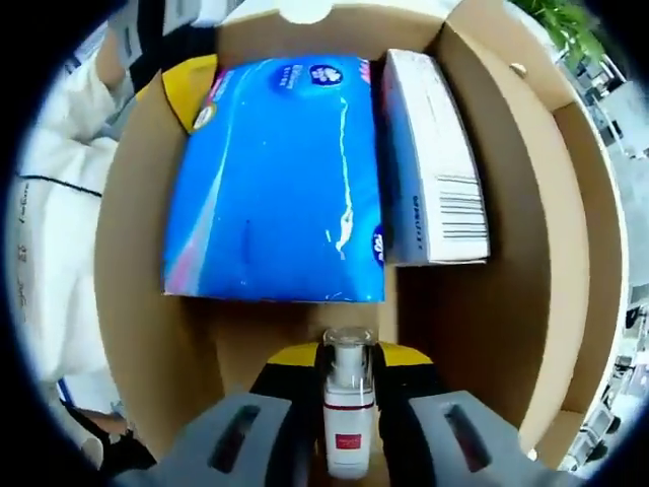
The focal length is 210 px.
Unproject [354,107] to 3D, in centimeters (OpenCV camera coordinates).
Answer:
(0.5, -6.2, 8.0)

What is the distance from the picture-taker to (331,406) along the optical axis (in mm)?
81

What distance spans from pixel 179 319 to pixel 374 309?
0.114m

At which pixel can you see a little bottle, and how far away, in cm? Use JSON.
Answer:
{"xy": [346, 411], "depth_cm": 7.9}

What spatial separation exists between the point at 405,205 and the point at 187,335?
13.1cm

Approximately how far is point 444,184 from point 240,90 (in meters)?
0.103

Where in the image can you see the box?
(142, 203)

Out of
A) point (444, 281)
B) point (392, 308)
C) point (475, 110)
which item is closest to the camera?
point (475, 110)

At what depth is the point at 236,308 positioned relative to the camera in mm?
118

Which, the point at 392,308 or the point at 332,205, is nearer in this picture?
the point at 332,205

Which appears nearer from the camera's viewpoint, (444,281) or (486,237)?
(486,237)

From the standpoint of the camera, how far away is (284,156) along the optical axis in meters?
0.074

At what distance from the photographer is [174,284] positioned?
6.7 cm

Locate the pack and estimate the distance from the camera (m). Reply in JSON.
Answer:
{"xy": [279, 178], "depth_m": 0.073}

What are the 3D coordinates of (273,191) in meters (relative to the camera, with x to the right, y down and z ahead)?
(-0.025, -0.020, 0.072)

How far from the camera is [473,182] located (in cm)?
6.7

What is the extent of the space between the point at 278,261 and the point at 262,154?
0.138ft

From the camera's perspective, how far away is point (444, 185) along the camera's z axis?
0.220 ft

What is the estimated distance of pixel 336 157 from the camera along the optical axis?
0.077 m

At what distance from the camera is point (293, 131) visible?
0.249ft
